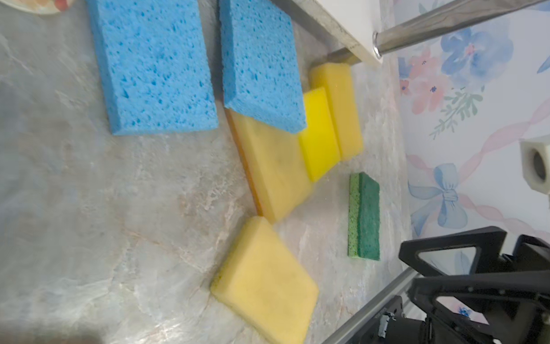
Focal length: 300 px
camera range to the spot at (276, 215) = 273 mm
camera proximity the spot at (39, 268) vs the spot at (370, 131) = the spot at (39, 268)
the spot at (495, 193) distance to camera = 630 mm
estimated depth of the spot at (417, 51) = 748 mm
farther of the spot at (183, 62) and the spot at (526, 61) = the spot at (526, 61)
